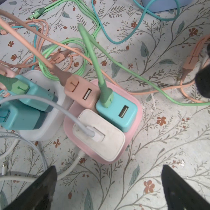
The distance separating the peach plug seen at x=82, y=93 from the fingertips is 76 millimetres.
